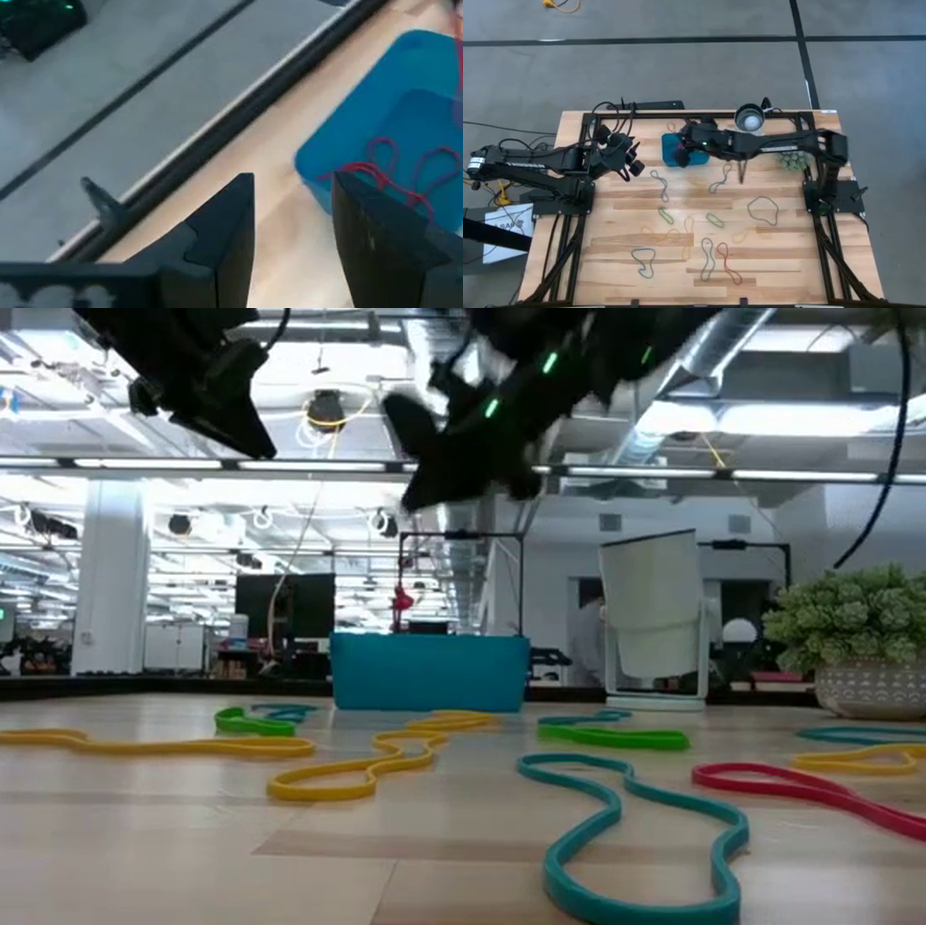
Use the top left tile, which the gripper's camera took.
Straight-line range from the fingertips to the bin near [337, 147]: 25.3 cm.
